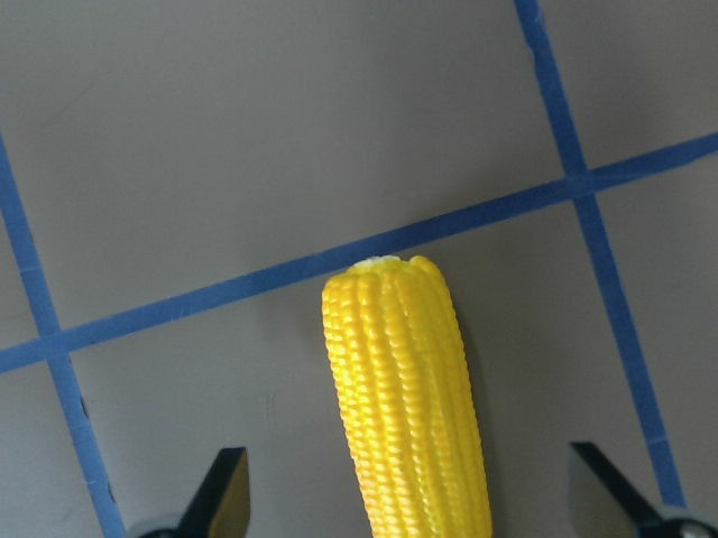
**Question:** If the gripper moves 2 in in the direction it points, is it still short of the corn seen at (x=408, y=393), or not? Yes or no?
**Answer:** No

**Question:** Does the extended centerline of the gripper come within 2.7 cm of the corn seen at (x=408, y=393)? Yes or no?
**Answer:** Yes

